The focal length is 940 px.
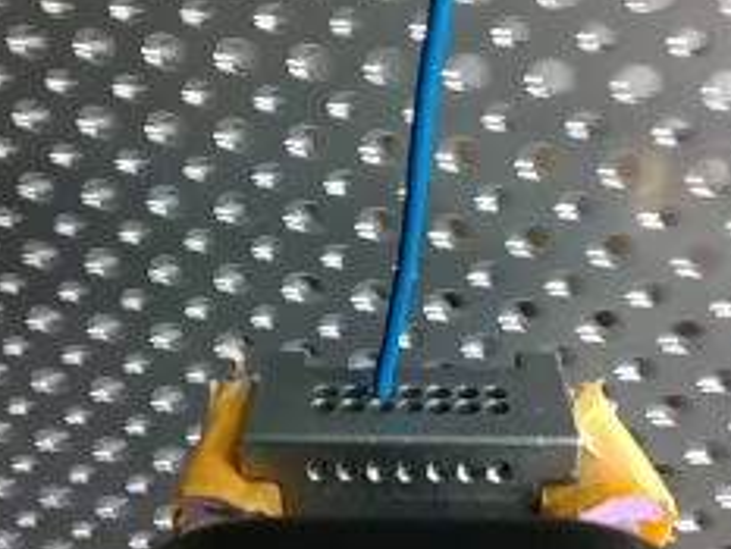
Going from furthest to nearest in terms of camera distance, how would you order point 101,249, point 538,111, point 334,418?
point 101,249, point 538,111, point 334,418

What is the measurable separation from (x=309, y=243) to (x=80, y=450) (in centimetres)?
10.5

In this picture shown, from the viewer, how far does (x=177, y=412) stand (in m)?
0.281

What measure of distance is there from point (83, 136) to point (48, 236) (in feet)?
0.108

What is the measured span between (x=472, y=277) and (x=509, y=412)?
0.418ft

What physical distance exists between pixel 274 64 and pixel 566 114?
0.074 meters

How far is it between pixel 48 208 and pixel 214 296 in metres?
0.054

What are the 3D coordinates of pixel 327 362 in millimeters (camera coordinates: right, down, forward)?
(-10, 24, 262)

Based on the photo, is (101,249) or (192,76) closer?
(192,76)

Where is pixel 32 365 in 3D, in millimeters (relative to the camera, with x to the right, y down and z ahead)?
(-101, 28, 291)

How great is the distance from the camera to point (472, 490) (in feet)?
0.383

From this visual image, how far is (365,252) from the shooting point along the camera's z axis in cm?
24.9

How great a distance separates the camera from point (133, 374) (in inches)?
11.08

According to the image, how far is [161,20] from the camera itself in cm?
24.6

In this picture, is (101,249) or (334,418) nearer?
(334,418)

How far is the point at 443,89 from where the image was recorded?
0.758ft

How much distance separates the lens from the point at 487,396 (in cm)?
12.1

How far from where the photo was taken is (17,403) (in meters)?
0.298

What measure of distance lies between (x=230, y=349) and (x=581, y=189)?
10.9cm

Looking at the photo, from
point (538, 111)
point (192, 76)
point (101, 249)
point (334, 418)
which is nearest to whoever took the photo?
point (334, 418)

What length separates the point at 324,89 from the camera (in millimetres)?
239

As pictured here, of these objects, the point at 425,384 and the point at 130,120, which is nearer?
the point at 425,384

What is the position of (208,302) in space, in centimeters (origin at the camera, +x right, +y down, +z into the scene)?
(-4.4, 0.8, 26.8)
